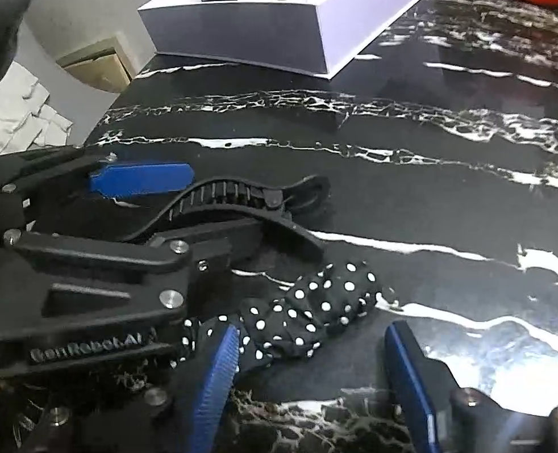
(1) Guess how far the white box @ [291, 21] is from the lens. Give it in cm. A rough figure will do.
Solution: About 20 cm from the camera.
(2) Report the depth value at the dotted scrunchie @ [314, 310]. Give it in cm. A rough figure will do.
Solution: 12 cm.
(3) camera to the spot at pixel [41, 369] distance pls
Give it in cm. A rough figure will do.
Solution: Around 8 cm.
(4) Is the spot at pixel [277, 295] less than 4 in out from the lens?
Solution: nope
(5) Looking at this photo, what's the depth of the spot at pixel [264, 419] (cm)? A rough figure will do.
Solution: Roughly 12 cm.
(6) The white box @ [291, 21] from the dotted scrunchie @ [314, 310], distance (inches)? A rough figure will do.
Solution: They're about 7 in apart.
